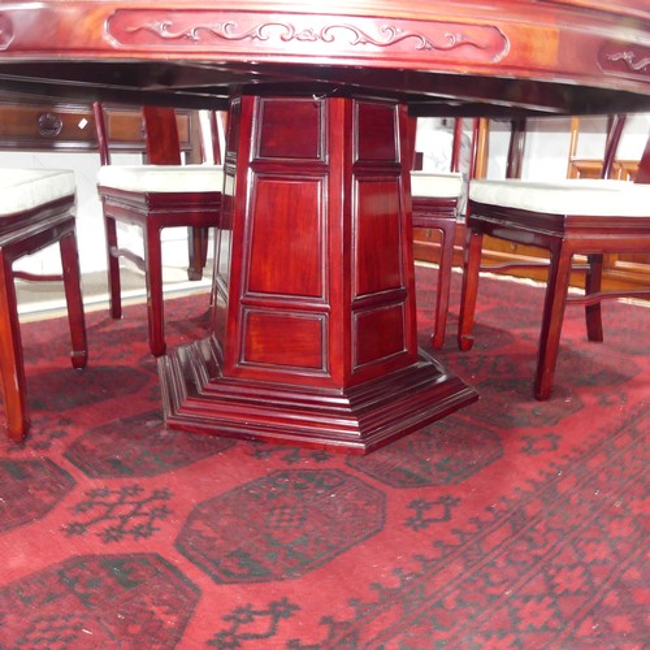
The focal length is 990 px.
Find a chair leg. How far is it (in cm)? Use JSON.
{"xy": [551, 323], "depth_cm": 242.2}
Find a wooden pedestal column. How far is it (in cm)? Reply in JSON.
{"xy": [311, 285], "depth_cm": 221.4}
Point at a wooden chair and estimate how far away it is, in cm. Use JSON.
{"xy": [152, 208], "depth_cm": 263.0}
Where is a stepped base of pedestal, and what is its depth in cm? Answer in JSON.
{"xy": [304, 404], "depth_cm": 223.4}
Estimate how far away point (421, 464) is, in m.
2.155
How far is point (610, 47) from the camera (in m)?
1.793
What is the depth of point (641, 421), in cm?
241.6
